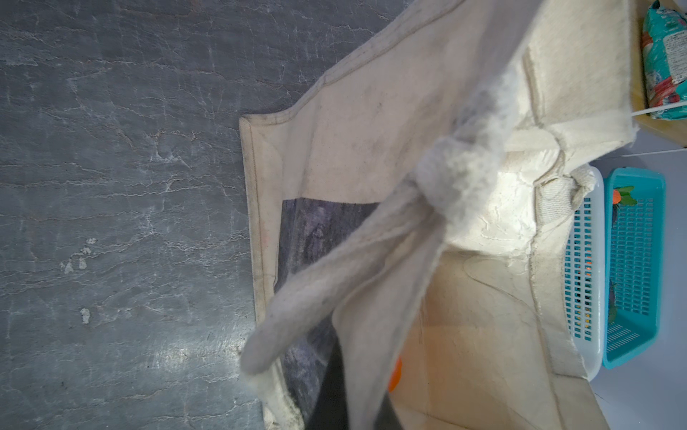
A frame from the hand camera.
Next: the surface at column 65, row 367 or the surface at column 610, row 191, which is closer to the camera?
surface at column 65, row 367
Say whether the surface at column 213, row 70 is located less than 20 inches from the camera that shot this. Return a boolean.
true
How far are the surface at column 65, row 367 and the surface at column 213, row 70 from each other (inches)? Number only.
12.4
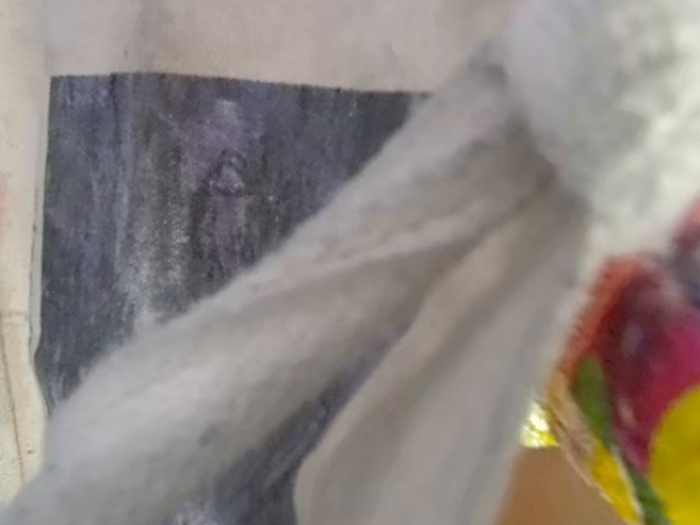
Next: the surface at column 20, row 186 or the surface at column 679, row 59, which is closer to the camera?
surface at column 679, row 59
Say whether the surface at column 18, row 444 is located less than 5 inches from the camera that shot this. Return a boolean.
false
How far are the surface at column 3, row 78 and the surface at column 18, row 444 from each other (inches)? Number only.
5.4
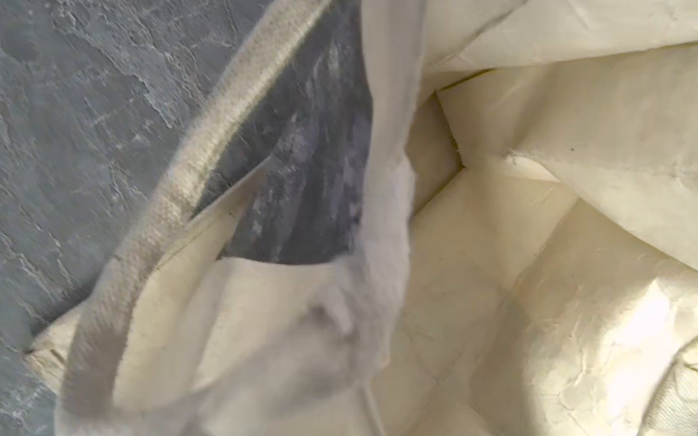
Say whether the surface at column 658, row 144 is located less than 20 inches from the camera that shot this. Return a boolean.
true
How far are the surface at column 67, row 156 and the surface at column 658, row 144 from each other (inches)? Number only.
11.4
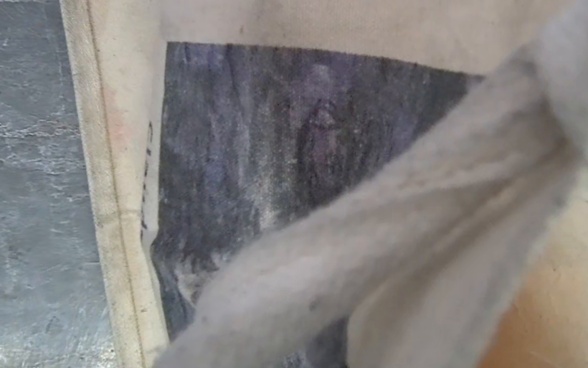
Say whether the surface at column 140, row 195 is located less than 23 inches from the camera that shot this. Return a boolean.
true
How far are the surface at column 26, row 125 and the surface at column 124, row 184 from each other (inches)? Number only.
2.2
